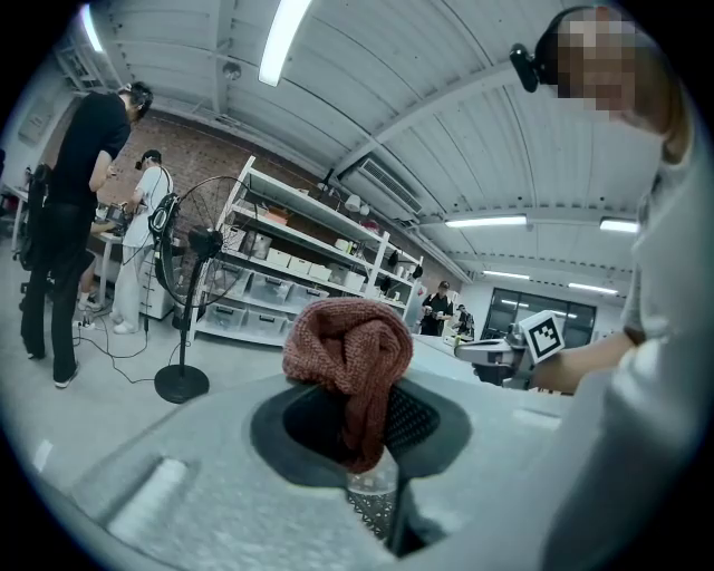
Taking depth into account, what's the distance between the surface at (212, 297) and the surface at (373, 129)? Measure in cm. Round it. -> Roughly 260 cm
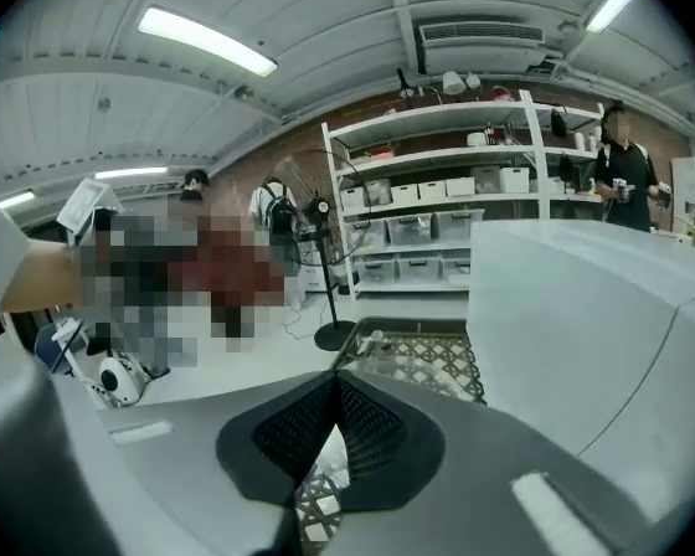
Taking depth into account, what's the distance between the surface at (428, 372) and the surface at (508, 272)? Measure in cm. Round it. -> Roughly 24 cm
